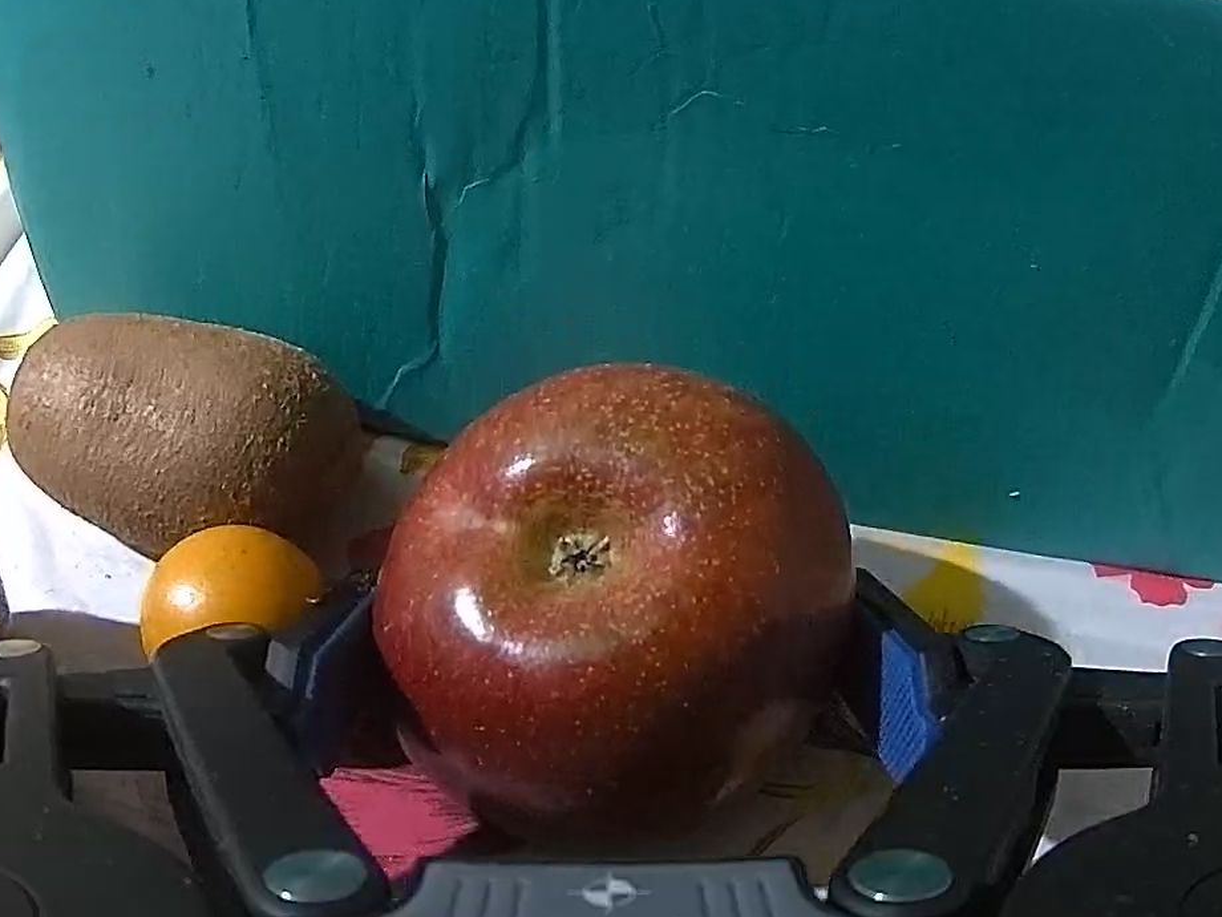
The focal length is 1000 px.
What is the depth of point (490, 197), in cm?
15.2
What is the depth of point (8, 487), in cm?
18.1
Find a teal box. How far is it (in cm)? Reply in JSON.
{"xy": [728, 185], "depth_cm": 14.0}
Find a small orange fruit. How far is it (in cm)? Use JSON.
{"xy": [230, 585], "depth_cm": 12.7}
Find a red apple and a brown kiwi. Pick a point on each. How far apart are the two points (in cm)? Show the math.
Red apple: pixel (618, 597), depth ≈ 10.0 cm
Brown kiwi: pixel (183, 428), depth ≈ 15.3 cm
Gap in the image plane ≈ 7.2 cm
Depth gap = 15.3 - 10.0 = 5.3 cm
Distance = √(gap in the image plane² + depth gap²) = √(7.2² + 5.3²) = 8.9 cm
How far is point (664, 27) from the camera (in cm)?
12.7
